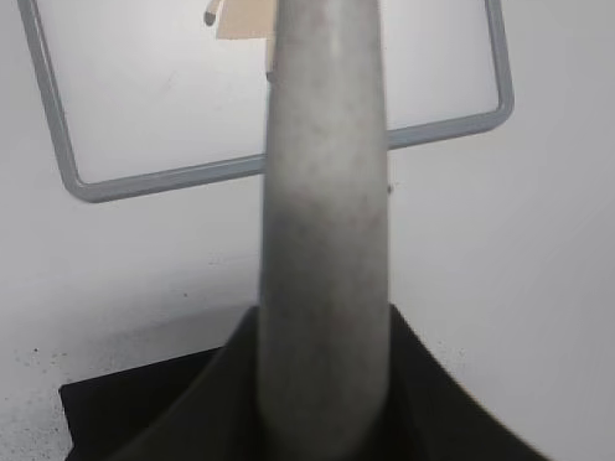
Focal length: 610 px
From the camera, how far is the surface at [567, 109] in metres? about 0.310 meters
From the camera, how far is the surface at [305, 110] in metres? about 0.080 meters
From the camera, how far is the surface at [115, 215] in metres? about 0.300 meters
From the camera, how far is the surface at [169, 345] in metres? about 0.309 meters
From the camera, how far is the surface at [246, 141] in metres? about 0.296 meters
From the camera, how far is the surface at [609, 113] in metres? about 0.312 meters
